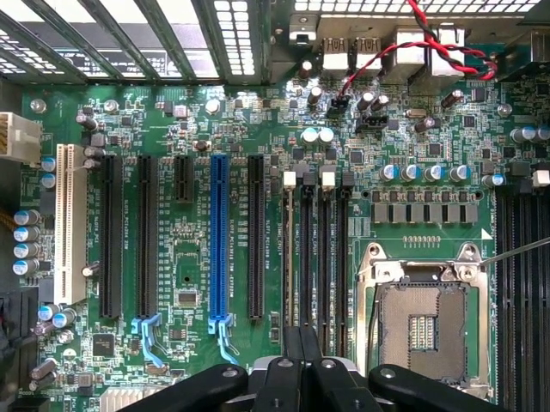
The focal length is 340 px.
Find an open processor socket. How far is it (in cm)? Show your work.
Pixel: (423, 322)
Edges: (357, 320), (488, 320)
Apparent span = 488 − 357 = 131 px
Real span ≈ 7.7 cm
Depth = focal length × real span ÷ apparent span = 340 × 7.7 ÷ 131 = 20.0 cm
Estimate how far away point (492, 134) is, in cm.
19.8
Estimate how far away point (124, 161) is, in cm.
19.5
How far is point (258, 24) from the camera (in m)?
0.135
